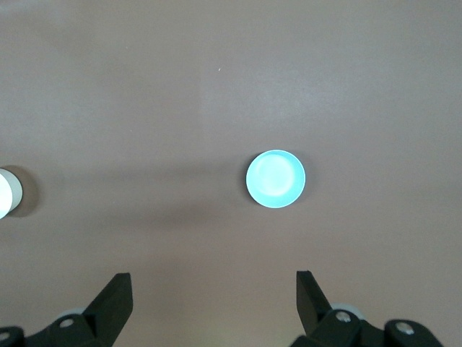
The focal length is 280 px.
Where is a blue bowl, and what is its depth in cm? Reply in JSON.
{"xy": [276, 179], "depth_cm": 60.6}
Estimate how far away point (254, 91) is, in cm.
58.5
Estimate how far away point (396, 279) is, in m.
0.647
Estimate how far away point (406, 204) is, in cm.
61.7
